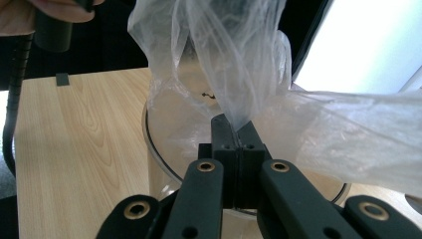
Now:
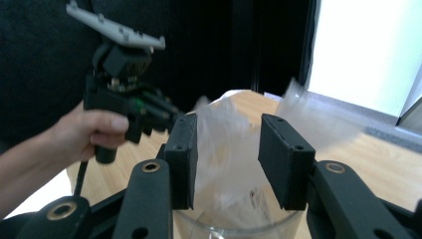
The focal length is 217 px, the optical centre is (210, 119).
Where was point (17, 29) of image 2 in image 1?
out of view
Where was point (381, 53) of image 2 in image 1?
[373, 65]
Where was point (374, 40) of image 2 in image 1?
[371, 50]
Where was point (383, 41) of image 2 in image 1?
[379, 53]
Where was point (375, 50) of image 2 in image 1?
[369, 60]
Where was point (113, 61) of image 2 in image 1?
out of view
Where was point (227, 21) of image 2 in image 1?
out of view
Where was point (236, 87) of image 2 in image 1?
hidden
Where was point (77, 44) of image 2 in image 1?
out of view
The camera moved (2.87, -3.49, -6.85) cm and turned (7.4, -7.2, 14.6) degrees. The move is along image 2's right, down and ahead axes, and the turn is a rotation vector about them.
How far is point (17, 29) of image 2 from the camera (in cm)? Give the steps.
Match in image 1: out of view, so can't triangulate
Depth by eye: about 85.0 cm
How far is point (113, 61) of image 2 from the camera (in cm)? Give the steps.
Match in image 1: out of view, so can't triangulate
Depth by eye: about 21.3 cm
